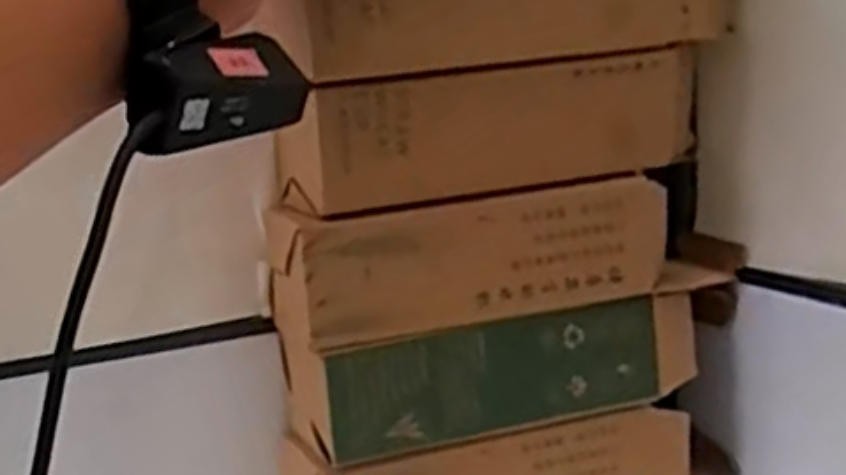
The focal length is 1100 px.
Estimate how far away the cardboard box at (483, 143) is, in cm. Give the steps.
Edge pixels: (274, 159), (692, 112)
Physical size ≈ 23.0 cm
Size in the image = √((692 − 274)² + (159 − 112)²) = 421 px
Distance = focal length × physical size / size in the image = 1100 × 23.0 / 421 = 60.1 cm
